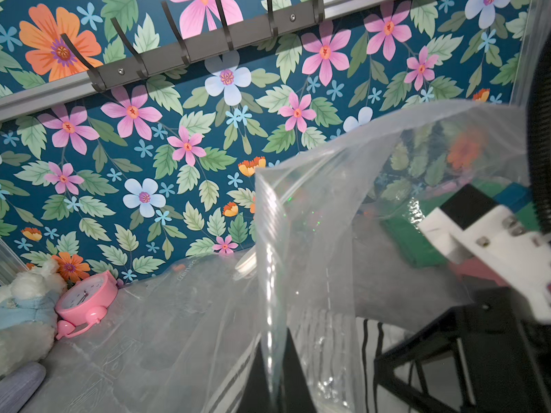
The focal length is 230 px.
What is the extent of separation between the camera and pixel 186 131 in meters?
0.465

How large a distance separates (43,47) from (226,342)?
534mm

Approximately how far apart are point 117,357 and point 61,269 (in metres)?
0.311

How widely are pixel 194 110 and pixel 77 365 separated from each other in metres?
0.471

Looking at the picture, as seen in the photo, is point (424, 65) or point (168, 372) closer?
point (168, 372)

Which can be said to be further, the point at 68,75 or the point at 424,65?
the point at 424,65

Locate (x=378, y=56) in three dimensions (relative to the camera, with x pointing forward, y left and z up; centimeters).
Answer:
(43.2, -19.5, 26.6)

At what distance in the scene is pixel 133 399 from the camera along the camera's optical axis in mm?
327

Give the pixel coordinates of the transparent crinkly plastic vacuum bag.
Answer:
(318,214)

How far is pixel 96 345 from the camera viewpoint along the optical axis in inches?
16.80

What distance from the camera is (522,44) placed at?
433 millimetres

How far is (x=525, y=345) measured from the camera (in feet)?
0.318

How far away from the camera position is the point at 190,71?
0.422 metres

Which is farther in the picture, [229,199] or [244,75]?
[229,199]

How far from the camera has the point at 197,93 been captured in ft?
1.439

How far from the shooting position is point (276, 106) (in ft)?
1.504

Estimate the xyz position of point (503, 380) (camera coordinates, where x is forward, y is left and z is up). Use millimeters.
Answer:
(94, -96, -68)

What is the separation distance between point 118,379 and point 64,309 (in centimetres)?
22.5
